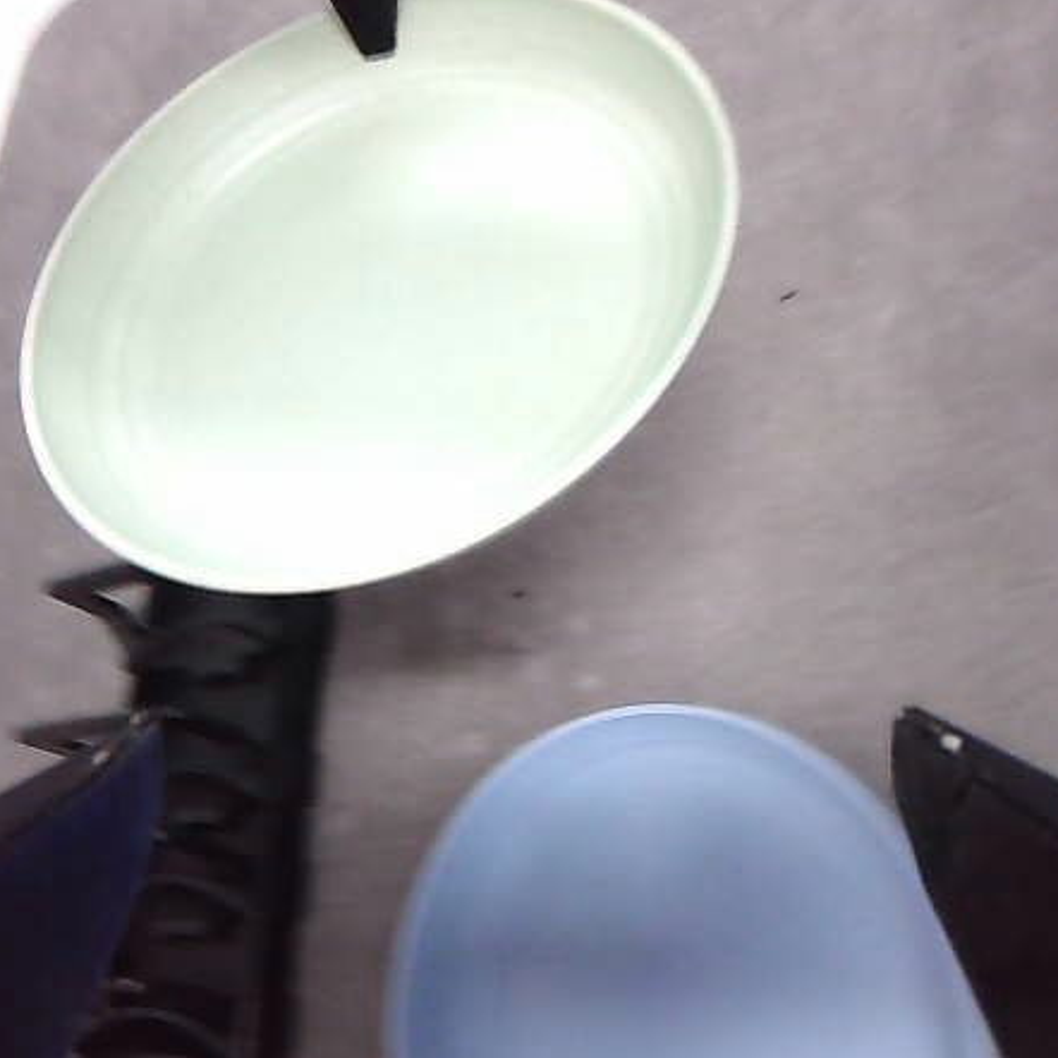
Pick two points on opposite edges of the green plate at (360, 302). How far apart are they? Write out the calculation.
Physical size ≈ 20.2 cm
Edges: (39, 456), (724, 114)
Apparent size = √((724 - 39)² + (456 - 114)²) = 766 px
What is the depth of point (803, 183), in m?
0.449
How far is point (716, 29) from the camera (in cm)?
50.8
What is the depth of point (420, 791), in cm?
44.9
